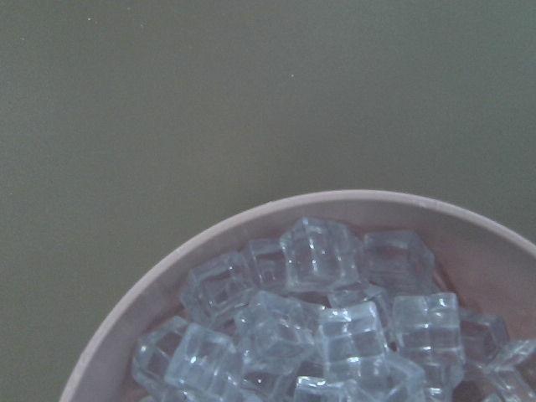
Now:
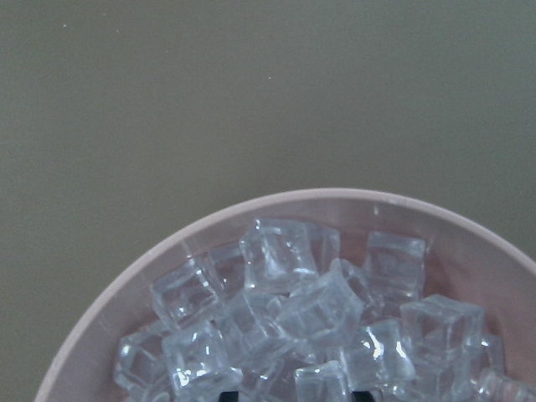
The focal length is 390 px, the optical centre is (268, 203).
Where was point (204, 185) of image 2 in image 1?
[225, 182]
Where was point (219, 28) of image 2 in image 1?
[244, 24]
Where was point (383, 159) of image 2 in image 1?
[406, 161]
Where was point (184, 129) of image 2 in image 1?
[206, 125]
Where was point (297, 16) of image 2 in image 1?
[322, 14]
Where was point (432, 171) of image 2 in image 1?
[455, 174]
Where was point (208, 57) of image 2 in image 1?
[231, 53]
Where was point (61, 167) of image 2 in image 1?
[83, 160]
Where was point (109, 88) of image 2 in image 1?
[132, 82]
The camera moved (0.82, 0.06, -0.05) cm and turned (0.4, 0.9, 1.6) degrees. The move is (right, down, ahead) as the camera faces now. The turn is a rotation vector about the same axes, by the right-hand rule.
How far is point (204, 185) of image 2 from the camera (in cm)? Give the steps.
In image 1: (225, 182)
Lens distortion: small
Without the rotation = (225, 182) rotated by (-0.4, -0.9, -1.6) degrees = (218, 186)
Parallax in x = 218 - 204 = 14 px
Pixels from centre = 218 - 268 = -50 px
Depth = (focal length * move right - pixels from centre * move ahead) / parallax = (390 * 0.82 - (-50) * (-0.05)) / 14 = (319.8 - 2.5) / 14 = 317.3 / 14 = 22.7 cm
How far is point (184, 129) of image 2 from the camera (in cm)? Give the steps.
In image 1: (206, 125)
Lens distortion: small
Without the rotation = (206, 125) rotated by (-0.4, -0.9, -1.6) degrees = (198, 129)
Parallax in x = 198 - 184 = 14 px
Pixels from centre = 198 - 268 = -70 px
Depth = (focal length * move right - pixels from centre * move ahead) / parallax = (390 * 0.82 - (-70) * (-0.05)) / 14 = (319.8 - 3.5) / 14 = 316.3 / 14 = 22.6 cm
